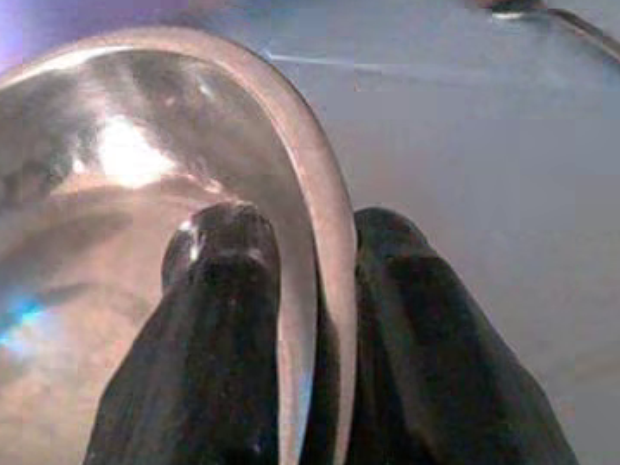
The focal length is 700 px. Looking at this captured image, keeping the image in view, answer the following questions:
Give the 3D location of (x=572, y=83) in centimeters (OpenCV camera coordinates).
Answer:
(7.3, -4.1, 20.0)

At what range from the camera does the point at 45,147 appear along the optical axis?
0.528 ft

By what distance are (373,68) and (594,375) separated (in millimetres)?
130

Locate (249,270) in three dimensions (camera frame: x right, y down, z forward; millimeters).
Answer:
(-7, 4, 77)

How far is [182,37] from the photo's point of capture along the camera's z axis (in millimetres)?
125

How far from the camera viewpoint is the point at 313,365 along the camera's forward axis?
0.272 ft

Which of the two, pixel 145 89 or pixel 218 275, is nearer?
pixel 218 275

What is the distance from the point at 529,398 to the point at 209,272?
1.33 inches

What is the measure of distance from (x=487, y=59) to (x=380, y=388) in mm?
174

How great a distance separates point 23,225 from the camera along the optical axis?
0.556ft

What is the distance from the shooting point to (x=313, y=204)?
0.292 feet

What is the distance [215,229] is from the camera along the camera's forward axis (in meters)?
0.08

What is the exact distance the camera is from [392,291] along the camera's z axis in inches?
2.90

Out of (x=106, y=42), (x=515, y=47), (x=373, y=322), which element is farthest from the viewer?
(x=515, y=47)

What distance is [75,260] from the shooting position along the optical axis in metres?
0.17

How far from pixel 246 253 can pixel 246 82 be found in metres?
0.04

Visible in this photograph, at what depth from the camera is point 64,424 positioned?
0.476 feet

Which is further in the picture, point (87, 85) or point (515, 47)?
point (515, 47)

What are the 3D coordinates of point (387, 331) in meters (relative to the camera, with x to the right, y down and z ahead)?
(0.008, 0.010, 0.071)

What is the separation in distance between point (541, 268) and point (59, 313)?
0.11 m

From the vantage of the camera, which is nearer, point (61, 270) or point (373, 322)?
point (373, 322)

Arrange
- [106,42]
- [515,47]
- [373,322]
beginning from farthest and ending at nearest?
[515,47] > [106,42] > [373,322]
